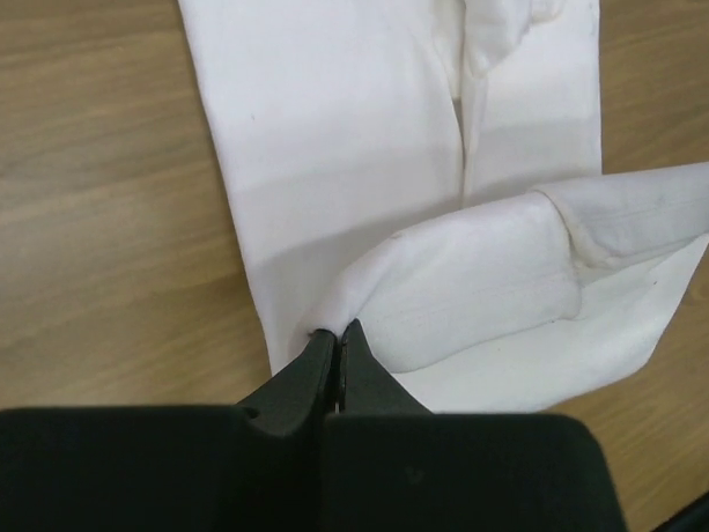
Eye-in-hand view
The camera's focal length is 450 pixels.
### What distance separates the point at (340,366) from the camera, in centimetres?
10.6 cm

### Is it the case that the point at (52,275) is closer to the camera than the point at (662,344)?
yep

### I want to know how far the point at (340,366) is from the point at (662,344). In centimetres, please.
33.9 cm

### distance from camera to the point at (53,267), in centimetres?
19.7 cm

